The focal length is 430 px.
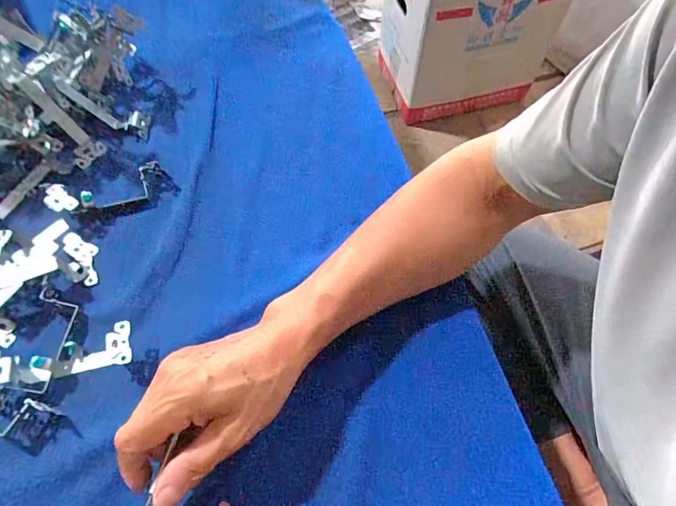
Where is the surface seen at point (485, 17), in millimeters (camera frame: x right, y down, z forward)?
(336, -538, 993)

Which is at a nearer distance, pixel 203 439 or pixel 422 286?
pixel 203 439

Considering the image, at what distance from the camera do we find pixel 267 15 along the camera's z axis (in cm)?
54.8

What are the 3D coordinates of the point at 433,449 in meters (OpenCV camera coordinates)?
(0.079, 0.164, 0.362)

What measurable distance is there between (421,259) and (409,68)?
107.0cm

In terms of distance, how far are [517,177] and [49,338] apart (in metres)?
0.401

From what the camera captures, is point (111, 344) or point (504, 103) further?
point (504, 103)

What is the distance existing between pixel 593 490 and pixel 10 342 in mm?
572

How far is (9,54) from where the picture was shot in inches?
17.54

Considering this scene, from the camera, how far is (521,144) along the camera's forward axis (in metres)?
0.323

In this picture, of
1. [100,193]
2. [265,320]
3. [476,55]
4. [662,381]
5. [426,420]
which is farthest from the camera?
[476,55]

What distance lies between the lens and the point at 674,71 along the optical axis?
0.715 feet

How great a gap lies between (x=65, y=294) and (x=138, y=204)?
0.340 ft

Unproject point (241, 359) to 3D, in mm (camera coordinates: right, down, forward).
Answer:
(-64, 71, 290)

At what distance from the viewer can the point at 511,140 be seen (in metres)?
0.334

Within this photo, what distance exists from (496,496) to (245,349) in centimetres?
22.9

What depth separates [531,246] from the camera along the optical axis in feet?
1.630

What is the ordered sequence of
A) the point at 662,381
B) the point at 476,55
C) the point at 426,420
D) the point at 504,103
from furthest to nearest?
1. the point at 504,103
2. the point at 476,55
3. the point at 426,420
4. the point at 662,381

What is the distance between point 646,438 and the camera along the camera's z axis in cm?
27.4

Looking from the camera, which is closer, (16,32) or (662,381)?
(662,381)

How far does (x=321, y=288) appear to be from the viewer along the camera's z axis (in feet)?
1.082

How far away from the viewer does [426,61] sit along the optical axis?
3.505 ft

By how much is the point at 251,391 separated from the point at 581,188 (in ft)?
0.872
